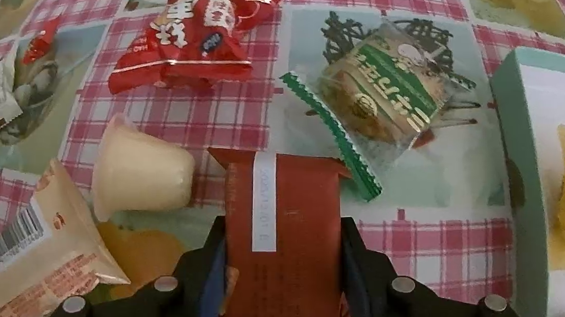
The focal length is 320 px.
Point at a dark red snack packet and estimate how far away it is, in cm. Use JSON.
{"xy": [283, 236], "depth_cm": 9.7}
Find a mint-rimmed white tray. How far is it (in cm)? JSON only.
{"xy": [517, 139], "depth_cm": 12.2}
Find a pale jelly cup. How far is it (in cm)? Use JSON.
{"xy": [138, 175], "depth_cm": 11.5}
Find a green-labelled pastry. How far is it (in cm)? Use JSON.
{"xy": [383, 93], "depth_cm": 13.1}
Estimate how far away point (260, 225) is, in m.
0.098
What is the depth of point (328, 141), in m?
0.147
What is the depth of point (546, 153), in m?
0.130
